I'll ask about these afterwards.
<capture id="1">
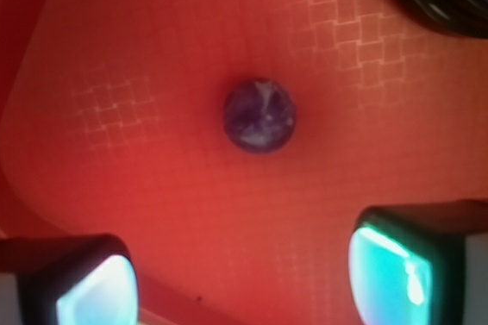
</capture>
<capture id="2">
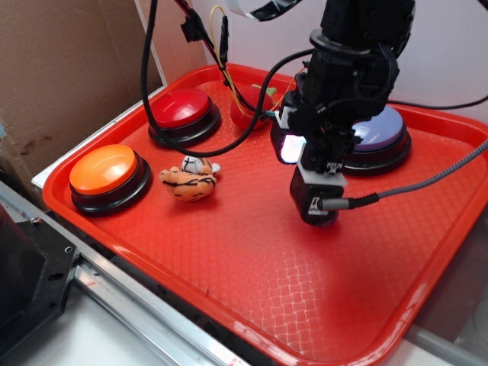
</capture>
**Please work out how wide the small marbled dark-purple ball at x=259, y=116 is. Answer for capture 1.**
Best guess: 25 mm.

